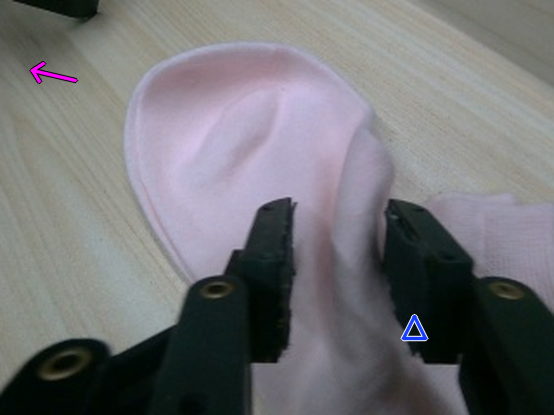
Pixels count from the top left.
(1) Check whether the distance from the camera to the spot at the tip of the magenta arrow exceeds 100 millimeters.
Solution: yes
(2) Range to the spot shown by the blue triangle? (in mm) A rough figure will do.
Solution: 72 millimeters
